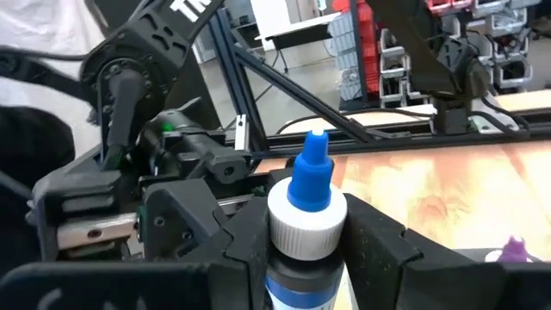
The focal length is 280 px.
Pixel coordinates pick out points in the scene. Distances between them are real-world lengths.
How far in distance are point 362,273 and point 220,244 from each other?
0.146ft

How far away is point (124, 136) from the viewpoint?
0.627 feet

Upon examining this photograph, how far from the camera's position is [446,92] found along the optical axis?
41.6 cm

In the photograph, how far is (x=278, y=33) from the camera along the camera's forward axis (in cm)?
457.0

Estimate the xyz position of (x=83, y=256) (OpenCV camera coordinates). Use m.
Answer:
(-0.104, 0.054, 0.147)

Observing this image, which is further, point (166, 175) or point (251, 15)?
point (251, 15)

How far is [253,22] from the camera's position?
4.603m

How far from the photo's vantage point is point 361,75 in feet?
7.359

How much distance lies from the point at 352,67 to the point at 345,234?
2.462m

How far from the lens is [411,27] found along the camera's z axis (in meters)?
0.345

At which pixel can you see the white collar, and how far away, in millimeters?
[303,226], 84 millimeters

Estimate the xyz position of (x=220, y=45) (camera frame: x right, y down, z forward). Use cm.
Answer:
(-9.9, -19.6, 49.0)

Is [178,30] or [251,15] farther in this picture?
[251,15]

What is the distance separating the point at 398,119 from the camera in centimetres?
57.6

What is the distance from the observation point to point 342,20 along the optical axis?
2.223 m

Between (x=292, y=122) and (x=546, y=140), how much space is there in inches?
18.31

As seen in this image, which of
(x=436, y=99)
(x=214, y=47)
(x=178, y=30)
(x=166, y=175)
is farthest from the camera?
(x=214, y=47)

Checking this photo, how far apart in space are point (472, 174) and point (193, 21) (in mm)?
408
